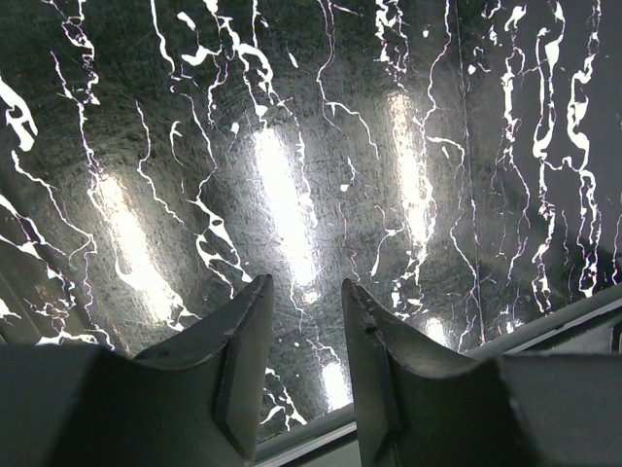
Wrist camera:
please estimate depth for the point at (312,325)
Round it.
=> 31 cm
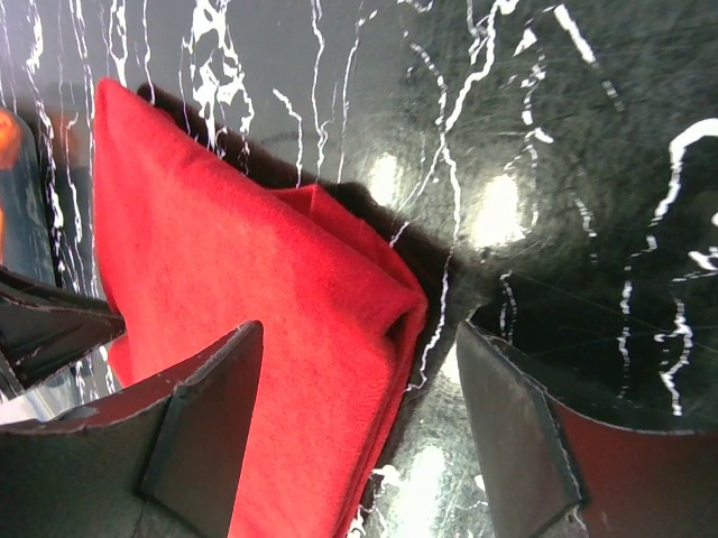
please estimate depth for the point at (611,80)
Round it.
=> 11 cm
